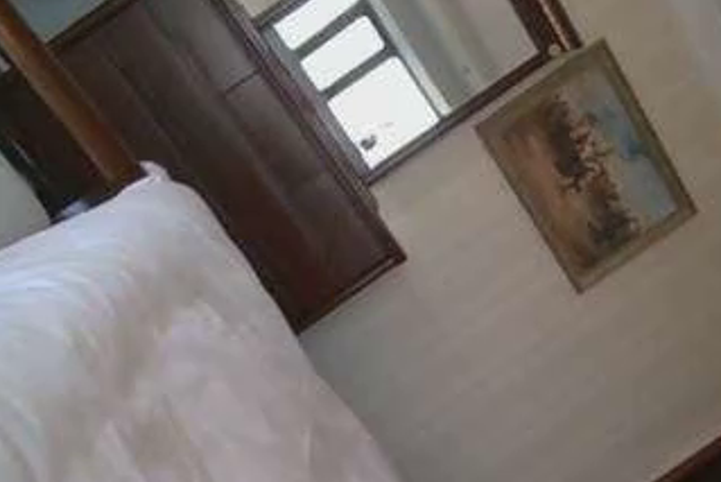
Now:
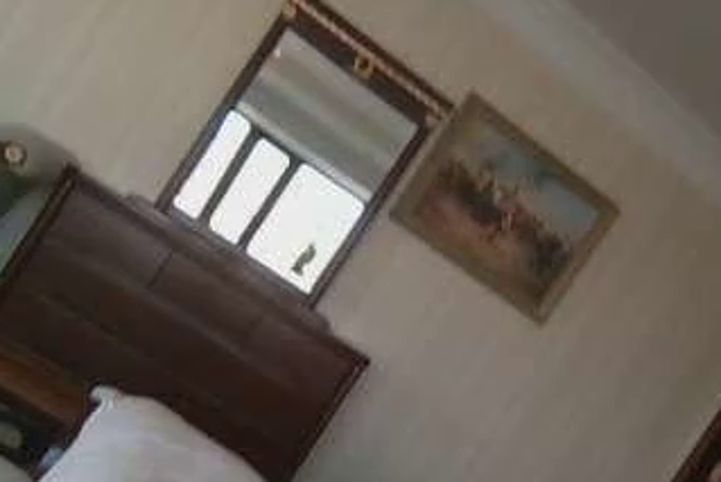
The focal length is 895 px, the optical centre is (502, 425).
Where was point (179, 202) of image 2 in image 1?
[277, 29]
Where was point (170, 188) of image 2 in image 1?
[269, 15]
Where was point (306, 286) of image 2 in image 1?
[370, 162]
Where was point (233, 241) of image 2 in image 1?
[317, 88]
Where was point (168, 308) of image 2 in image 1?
[229, 127]
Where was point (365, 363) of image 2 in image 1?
[400, 258]
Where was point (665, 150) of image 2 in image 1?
out of view
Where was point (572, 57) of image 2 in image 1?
[712, 46]
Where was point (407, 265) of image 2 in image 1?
[474, 183]
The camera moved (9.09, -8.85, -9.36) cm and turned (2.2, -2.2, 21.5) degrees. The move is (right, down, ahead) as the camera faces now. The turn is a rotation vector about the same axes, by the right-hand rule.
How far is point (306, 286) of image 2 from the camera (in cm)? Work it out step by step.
Match in image 1: (370, 162)
Lens distortion: small
Without the rotation = (370, 162) rotated by (-2.2, 2.2, -21.5) degrees = (326, 259)
Parallax in y = 259 − 286 = -27 px
Pixels from centre = 259 − 425 = -166 px
Depth = (focal length × move down − pixels from centre × move ahead) / parallax = (895 × (-8.85) − (-166) × (-9.36)) / (-27) = (-7920.75 − 1553.76) / (-27) = -9474.51 / (-27) = 350.9 cm
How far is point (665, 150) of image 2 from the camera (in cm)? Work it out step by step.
Match in image 1: out of view, so can't triangulate
Depth by eye ≈ 384.2 cm
